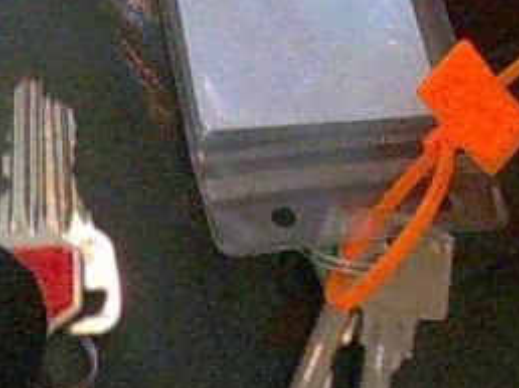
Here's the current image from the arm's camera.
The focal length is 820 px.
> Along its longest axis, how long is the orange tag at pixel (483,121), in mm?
around 21 millimetres
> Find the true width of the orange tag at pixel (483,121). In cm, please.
around 1.3 centimetres
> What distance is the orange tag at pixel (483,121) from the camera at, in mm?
around 144 millimetres
